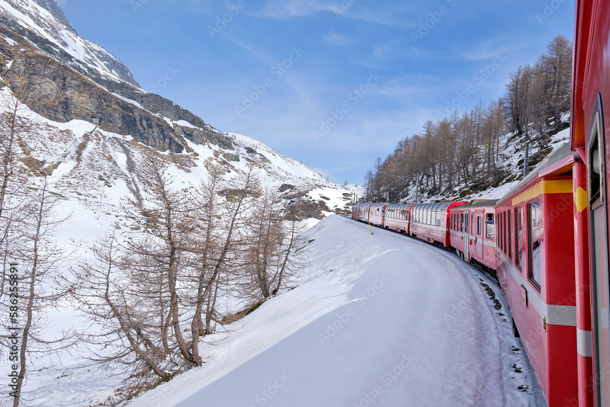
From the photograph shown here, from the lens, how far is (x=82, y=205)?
43594 mm

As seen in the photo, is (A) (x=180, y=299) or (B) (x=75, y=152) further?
(B) (x=75, y=152)

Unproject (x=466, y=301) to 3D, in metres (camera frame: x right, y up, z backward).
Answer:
(4.78, -2.90, -8.94)

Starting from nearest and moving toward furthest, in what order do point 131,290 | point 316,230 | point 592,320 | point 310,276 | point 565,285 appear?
1. point 592,320
2. point 565,285
3. point 131,290
4. point 310,276
5. point 316,230

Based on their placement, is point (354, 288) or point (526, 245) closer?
point (526, 245)

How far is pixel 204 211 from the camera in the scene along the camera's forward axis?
1345 centimetres

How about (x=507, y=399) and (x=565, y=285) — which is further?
(x=507, y=399)

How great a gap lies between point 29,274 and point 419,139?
7411 cm

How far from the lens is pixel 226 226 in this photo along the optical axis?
1477 centimetres

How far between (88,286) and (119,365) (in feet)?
25.1

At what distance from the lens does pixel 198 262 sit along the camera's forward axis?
13227 mm

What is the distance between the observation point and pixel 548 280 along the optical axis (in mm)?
3436

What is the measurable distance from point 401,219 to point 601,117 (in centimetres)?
3051

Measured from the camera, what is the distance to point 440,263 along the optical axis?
14.0 m

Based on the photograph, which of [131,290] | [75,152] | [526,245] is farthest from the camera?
[75,152]

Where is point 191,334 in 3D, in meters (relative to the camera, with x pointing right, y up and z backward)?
(-5.24, -6.07, -14.03)

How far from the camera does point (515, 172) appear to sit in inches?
1446

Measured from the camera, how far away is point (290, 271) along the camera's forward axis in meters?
28.7

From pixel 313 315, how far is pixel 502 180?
36229mm

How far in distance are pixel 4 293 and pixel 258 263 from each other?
583 inches

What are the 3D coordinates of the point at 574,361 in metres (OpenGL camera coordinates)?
(3.01, -1.77, -3.38)

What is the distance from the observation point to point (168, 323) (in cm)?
1209

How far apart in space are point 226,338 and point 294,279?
13330mm
